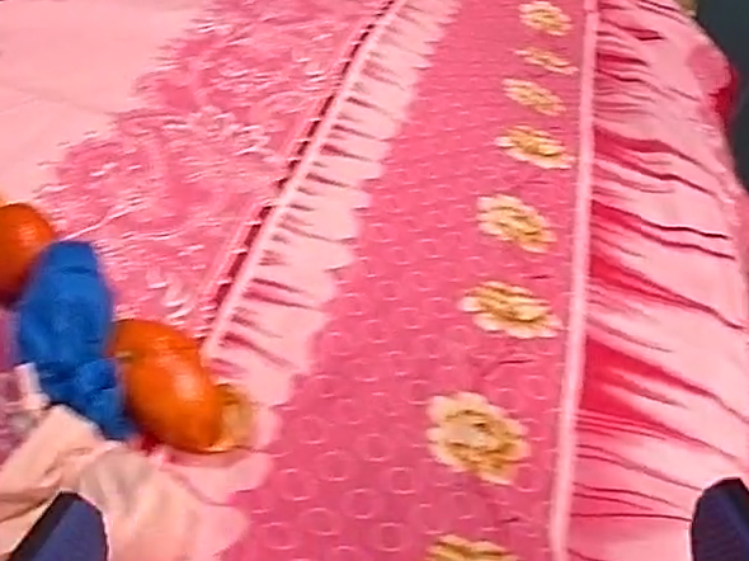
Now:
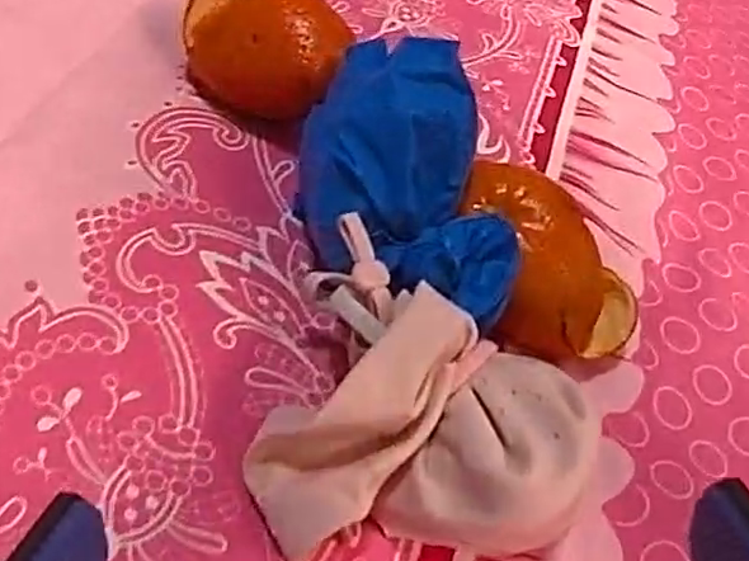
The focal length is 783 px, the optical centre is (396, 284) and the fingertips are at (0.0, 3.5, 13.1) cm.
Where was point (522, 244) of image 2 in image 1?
[126, 377]
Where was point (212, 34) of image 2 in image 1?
out of view
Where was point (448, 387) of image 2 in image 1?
[77, 470]
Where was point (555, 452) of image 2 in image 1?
[124, 508]
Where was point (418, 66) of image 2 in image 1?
[74, 263]
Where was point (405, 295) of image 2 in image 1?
[55, 414]
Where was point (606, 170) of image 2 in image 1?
[274, 307]
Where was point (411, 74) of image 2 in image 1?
[69, 268]
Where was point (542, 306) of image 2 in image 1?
[167, 417]
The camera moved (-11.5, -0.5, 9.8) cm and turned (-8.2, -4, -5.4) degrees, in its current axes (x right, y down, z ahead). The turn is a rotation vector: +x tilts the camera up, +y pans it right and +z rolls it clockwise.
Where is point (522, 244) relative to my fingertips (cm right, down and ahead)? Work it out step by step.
In image 1: (126, 377)
Lens distortion: small
Without the rotation = (126, 377) rotated by (8.2, 4, 5.4) degrees = (185, 241)
Parallax in x = 185 - 522 = -337 px
Pixels from centre = 185 - 396 = -211 px
Depth = (focal length * move right - pixels from centre * move ahead) / parallax = (783 * (-11.5) - (-211) * 9.8) / (-337) = (-9004.5 - (-2067.8)) / (-337) = -6936.7 / (-337) = 20.6 cm
Right of the camera = (x - centre x) * depth / focal length = (522 - 396) * 20.6 / 783 = 3.3 cm
Down from the camera = (y - centre y) * depth / focal length = (244 - 284) * 20.6 / 783 = -1.1 cm
Offset = (right, down, depth) - fingertips = (3.3, -1.1, 20.6) - (0.0, 3.5, 13.1) = (3.3, -4.6, 7.5) cm
Between the fingers? no
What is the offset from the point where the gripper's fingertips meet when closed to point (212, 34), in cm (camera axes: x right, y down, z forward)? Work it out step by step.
In image 1: out of view, so can't triangulate
Estimated depth ~ 24.5 cm
Right of the camera ~ -6.1 cm
Down from the camera ~ -8.3 cm
Offset = (right, down, depth) - fingertips = (-6.1, -8.3, 24.5) - (0.0, 3.5, 13.1) = (-6.1, -11.8, 11.4) cm
Between the fingers? no
